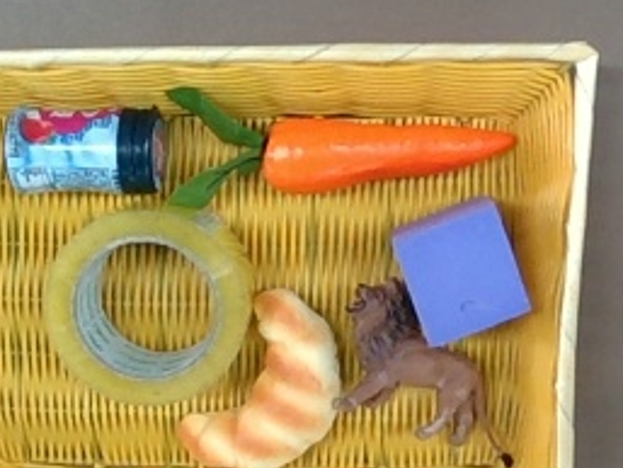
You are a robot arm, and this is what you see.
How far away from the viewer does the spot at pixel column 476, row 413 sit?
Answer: About 552 millimeters
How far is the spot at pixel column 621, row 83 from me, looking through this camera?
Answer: About 533 millimeters
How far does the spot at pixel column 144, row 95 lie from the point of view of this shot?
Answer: About 527 millimeters
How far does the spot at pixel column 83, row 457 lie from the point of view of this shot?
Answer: About 595 millimeters
